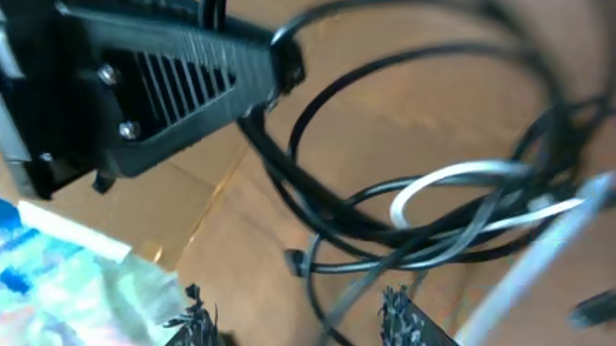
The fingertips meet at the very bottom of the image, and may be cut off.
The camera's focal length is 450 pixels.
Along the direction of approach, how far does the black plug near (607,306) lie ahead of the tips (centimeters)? ~16 cm.
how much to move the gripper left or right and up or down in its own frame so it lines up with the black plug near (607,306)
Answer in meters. Right by 0.21 m and down by 0.13 m.
